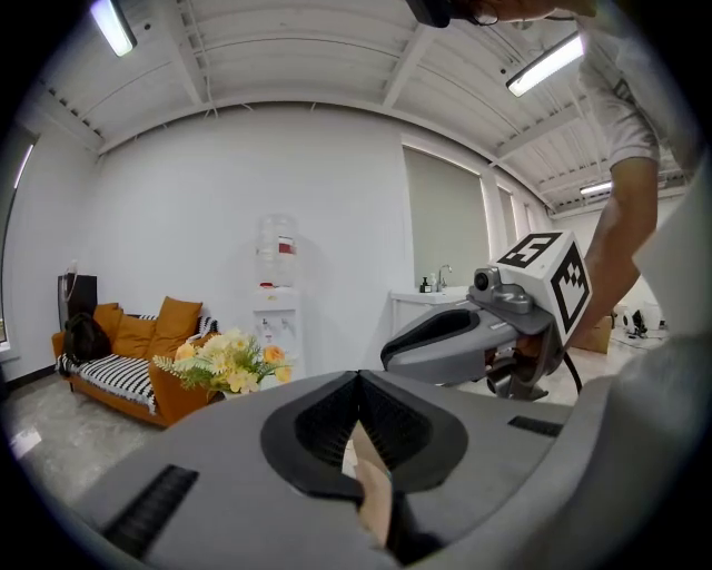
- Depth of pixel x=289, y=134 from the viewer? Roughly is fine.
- Approx. 49 in
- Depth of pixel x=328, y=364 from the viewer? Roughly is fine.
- Approx. 52 in
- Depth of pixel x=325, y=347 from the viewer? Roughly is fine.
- Approx. 52 in
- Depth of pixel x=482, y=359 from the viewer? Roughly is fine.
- Approx. 4 in
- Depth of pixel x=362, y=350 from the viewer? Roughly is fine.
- Approx. 55 in
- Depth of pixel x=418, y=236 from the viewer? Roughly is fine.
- Approx. 66 in
